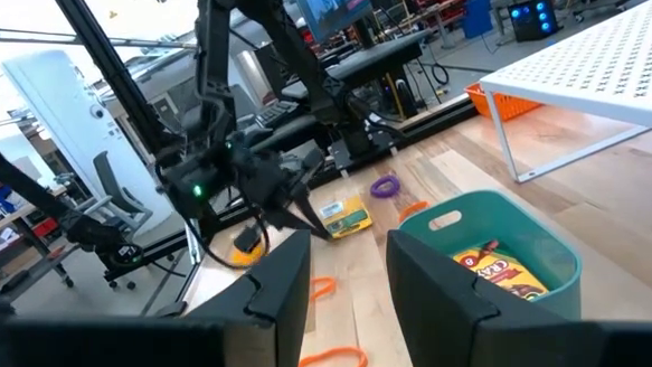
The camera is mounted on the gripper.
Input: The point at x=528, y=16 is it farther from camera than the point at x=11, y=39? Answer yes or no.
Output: yes
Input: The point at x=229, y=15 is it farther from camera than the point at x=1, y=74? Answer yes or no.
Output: no
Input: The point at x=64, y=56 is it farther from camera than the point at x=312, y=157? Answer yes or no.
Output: yes
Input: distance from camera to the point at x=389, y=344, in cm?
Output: 32
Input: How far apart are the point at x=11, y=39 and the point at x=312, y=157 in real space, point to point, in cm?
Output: 382
